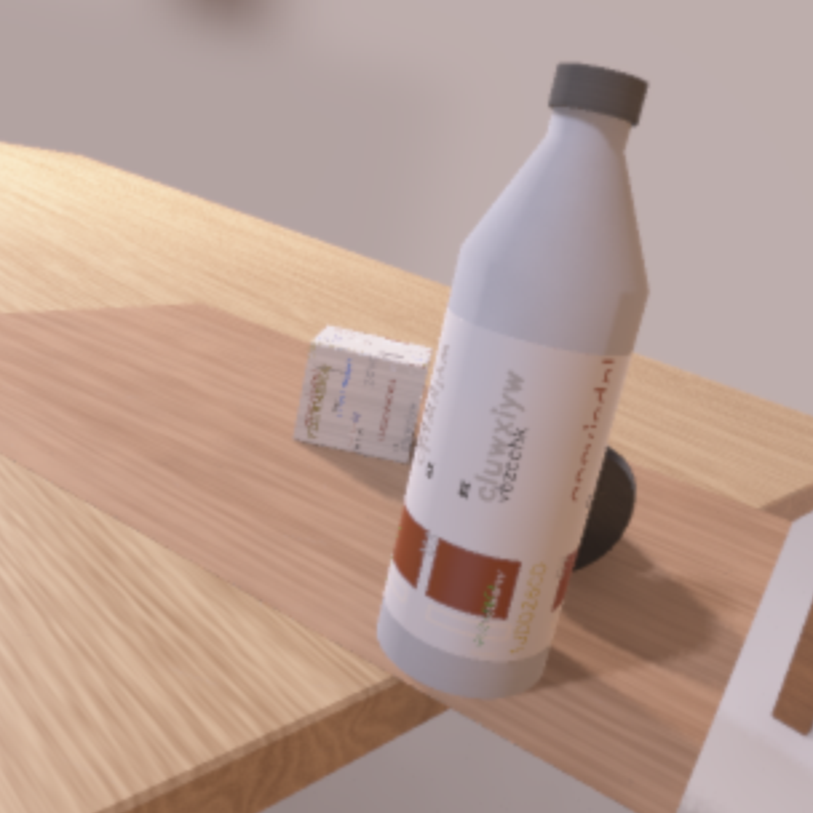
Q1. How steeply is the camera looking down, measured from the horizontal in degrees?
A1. 17

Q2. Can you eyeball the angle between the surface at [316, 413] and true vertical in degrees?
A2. 0

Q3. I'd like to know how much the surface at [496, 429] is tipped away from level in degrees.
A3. 90

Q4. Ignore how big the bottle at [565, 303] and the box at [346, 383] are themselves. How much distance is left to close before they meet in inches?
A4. 5.5

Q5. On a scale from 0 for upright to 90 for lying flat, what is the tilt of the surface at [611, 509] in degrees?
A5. 0

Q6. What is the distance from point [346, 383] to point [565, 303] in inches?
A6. 9.4

